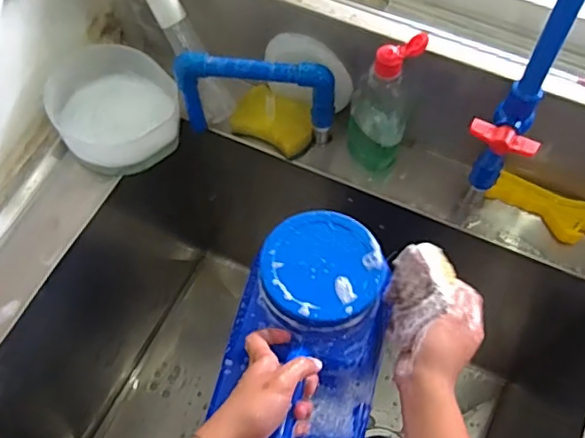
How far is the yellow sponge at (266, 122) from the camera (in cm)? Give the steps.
Endpoints: (236, 105), (313, 140)
Real span ≈ 11.0 cm
Span in pixels = √((313 − 236)² + (140 − 105)²) = 85 px
Focal length ≈ 560 px
Depth = focal length × real span / span in pixels = 560 × 11.0 / 85 = 72.5 cm
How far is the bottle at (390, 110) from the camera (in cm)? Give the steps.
Endpoints: (416, 34), (379, 173)
Real span ≈ 16.6 cm
Span in pixels = √((416 − 379)² + (173 − 34)²) = 144 px
Depth = focal length × real span / span in pixels = 560 × 16.6 / 144 = 64.6 cm
